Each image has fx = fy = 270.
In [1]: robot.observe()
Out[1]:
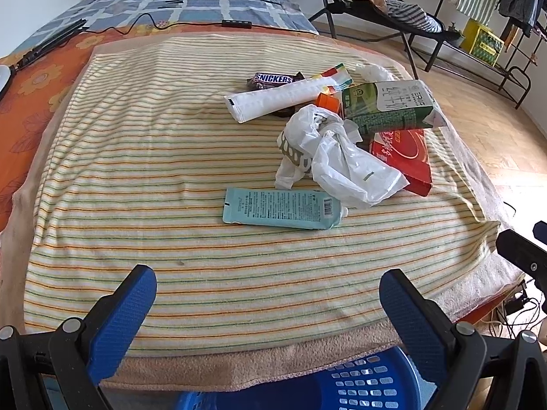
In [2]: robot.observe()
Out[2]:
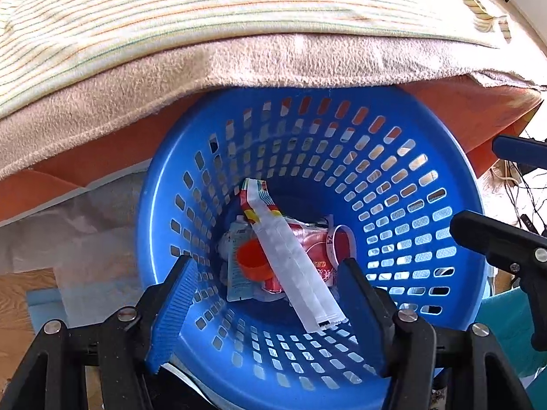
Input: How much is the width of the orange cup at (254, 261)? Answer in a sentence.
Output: I'd say 3.0cm.
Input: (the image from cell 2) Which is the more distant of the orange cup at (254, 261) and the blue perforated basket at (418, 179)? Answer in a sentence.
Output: The orange cup is more distant.
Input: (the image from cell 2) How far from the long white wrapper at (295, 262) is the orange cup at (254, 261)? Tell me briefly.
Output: Estimated: 4.5cm.
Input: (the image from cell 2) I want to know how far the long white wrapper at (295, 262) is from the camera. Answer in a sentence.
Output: It's about 24.9cm away.
